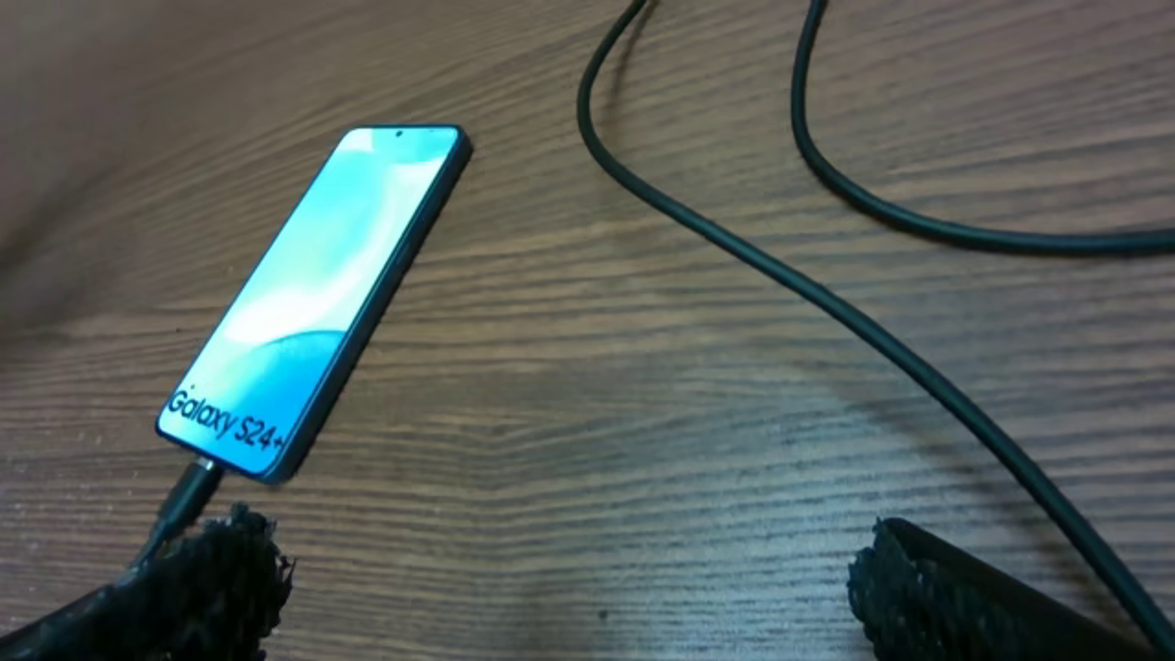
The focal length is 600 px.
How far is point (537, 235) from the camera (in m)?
0.217
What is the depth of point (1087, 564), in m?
0.119
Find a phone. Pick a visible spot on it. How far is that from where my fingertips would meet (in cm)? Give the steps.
Where the fingertips would meet: at (580, 546), depth ≈ 9.5 cm
Phone: at (246, 406), depth ≈ 21.4 cm
Ahead = object depth − fingertip depth = 21.4 − 9.5 = 11.9 cm
Right of the fingertips ≈ -12.1 cm
Down from the fingertips ≈ -0.6 cm
Distance = √(ahead² + right² + down²) = √(11.9² + (-12.1)² + (-0.6)²) = 17.0 cm
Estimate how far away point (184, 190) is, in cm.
32.8
